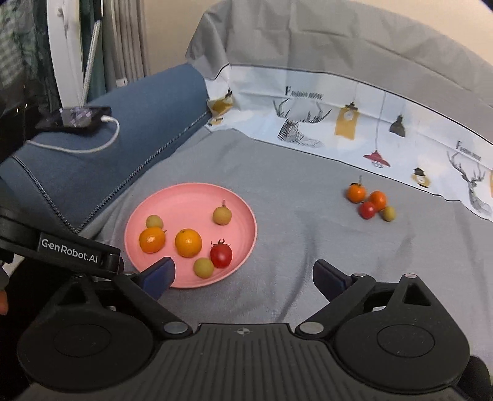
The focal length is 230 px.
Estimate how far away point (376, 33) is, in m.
0.438
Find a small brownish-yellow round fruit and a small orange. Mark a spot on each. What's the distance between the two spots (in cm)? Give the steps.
Small brownish-yellow round fruit: at (221, 216), depth ≈ 35.5 cm
Small orange: at (187, 240), depth ≈ 30.5 cm
Offset in the image plane ≈ 5.2 cm
Depth offset = 35.5 - 30.5 = 5.0 cm
Total distance = √(offset in the image plane² + depth offset²) = √(5.2² + 5.0²) = 7.2 cm
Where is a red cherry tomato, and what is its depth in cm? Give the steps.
Pixel: (221, 254)
Opposite edges: (215, 244), (227, 266)
Size in pixels = √((227 - 215)² + (266 - 244)²) = 25 px
Physical size ≈ 3.5 cm
Distance = focal length · physical size / size in pixels = 230 · 3.5 / 25 = 32.2 cm
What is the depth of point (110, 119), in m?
0.308
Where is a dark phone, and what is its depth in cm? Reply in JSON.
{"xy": [76, 120], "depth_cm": 29.2}
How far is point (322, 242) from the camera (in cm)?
34.7
